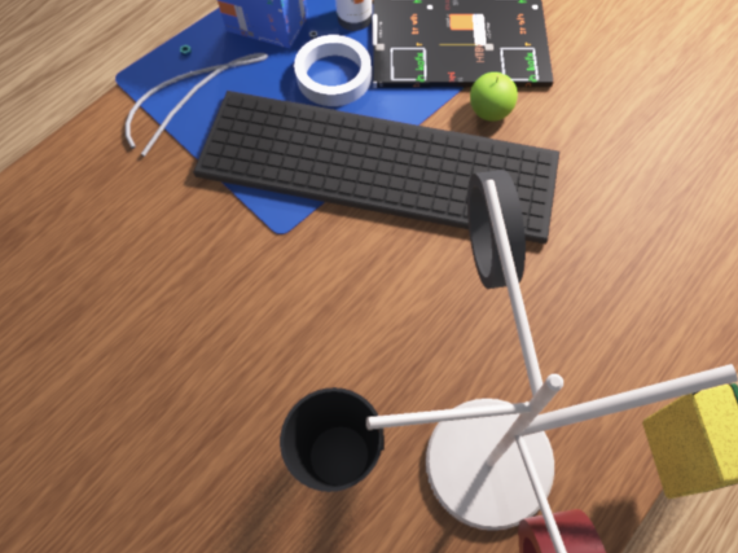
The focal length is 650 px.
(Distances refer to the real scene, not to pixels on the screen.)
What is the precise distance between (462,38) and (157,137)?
425mm

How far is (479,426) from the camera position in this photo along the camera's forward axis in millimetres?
665

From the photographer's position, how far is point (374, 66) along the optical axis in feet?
2.866

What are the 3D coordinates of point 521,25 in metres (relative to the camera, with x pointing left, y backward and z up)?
(-0.211, -0.899, 0.348)

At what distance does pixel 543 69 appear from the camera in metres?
0.865

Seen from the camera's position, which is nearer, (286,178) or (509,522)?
(509,522)

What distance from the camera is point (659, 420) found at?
569 mm

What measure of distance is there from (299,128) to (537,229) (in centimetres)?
32.0

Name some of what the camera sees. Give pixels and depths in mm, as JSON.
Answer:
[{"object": "keyboard", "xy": [369, 162], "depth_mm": 801}, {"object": "book", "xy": [458, 39], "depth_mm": 891}]

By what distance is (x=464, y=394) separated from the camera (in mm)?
694

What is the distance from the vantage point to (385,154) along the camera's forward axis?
80.5 cm

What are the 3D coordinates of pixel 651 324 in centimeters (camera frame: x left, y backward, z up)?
(-32.0, -72.0, -5.4)

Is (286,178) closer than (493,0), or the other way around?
(286,178)

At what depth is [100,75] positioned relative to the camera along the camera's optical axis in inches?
72.93

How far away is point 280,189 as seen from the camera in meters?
0.796

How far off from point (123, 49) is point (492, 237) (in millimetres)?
1712

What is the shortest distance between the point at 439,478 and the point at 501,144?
0.411 meters
